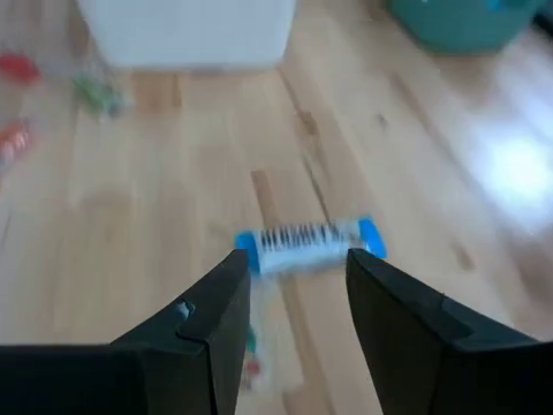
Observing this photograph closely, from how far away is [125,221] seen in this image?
249 mm

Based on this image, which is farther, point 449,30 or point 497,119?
point 449,30

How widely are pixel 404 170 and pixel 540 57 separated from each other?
0.28 metres

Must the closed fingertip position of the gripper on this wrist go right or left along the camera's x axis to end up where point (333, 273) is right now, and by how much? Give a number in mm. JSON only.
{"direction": "right", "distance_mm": 27}

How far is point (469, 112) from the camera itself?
0.36 meters

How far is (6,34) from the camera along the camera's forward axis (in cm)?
37.8

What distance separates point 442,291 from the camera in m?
0.24

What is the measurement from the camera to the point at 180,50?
34.3 centimetres

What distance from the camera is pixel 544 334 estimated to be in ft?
0.74

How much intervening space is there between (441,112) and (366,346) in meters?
0.32

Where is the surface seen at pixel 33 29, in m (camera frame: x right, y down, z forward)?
(-0.256, -0.188, 0.388)

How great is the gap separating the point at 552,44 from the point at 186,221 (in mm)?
490

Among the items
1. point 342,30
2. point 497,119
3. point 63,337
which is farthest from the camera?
point 342,30

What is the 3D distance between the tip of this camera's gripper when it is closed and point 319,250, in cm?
12.6

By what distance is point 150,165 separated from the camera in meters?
0.28

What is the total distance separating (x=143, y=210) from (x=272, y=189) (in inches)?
3.62

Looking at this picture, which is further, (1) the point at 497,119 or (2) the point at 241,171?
(1) the point at 497,119

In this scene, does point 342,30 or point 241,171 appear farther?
point 342,30

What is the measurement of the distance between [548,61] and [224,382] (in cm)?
52.0

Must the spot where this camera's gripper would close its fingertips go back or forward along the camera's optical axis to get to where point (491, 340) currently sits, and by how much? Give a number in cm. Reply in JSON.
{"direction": "back", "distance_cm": 4.9}

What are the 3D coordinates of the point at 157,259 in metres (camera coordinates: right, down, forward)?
(-0.075, 0.033, 0.234)

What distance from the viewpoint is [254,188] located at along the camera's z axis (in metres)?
0.28

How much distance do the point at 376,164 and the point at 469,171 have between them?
0.254 ft

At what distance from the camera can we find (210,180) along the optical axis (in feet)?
0.91

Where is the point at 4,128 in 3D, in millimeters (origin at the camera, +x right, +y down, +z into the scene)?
(-218, -63, 294)

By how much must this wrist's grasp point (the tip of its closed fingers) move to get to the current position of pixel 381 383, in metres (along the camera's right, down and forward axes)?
(0.015, 0.022, -0.024)

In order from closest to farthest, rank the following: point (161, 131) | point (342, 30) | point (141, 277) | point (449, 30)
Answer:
point (141, 277)
point (161, 131)
point (449, 30)
point (342, 30)
